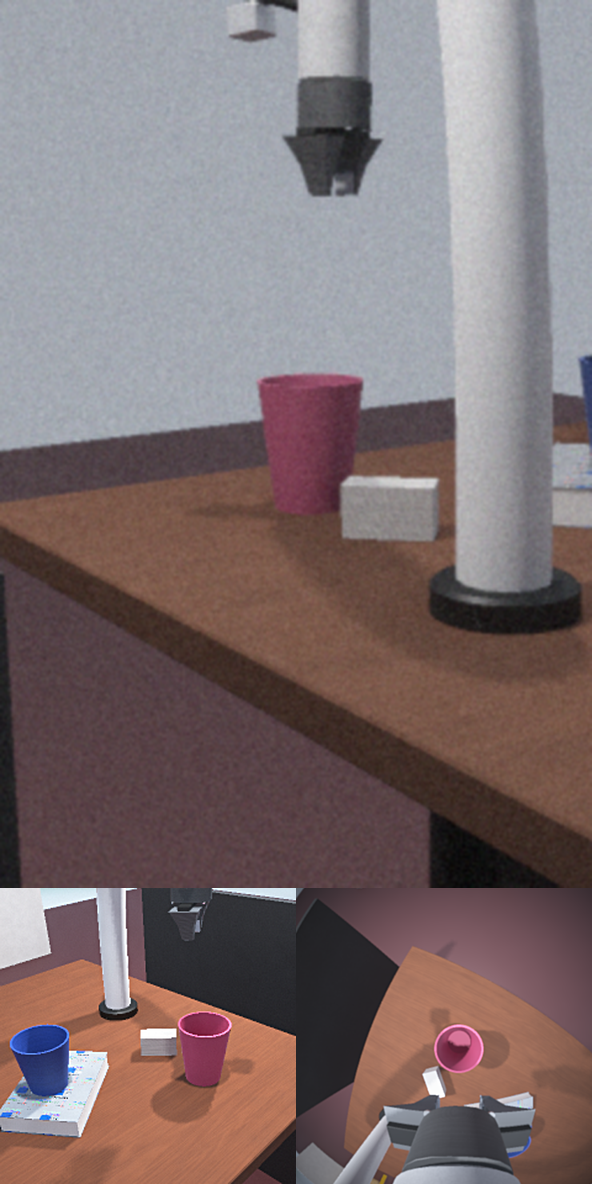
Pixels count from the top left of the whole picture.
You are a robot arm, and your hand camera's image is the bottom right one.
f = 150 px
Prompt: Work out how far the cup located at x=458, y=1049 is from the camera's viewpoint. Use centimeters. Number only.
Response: 37.0

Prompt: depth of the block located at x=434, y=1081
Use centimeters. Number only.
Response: 34.7

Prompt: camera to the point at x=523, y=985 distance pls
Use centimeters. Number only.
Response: 104.2

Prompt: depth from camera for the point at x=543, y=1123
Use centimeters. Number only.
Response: 36.7

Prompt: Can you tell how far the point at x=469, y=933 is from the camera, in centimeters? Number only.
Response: 104.6

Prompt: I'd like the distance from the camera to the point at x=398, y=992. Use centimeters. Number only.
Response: 37.7

